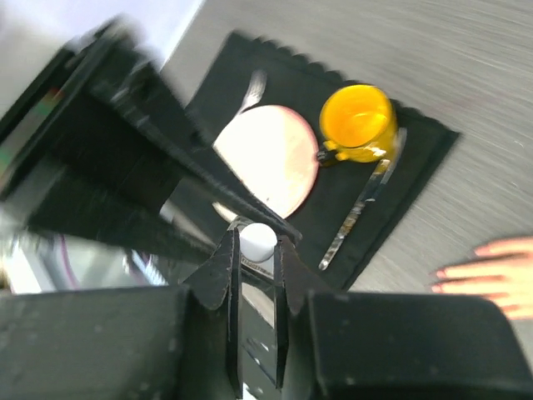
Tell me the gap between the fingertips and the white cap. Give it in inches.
0.4 in
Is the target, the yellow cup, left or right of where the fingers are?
right
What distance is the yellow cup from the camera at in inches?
19.2 in
